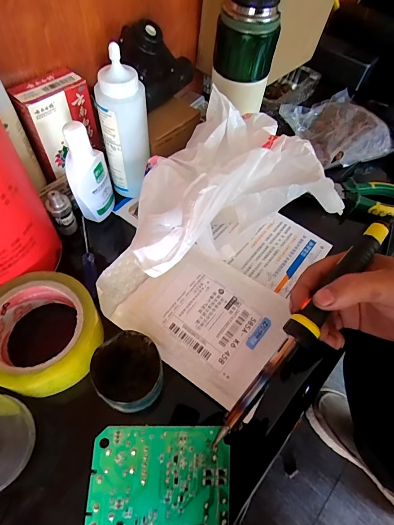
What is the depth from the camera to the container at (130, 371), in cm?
27.3
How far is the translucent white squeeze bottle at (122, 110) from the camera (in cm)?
35.5
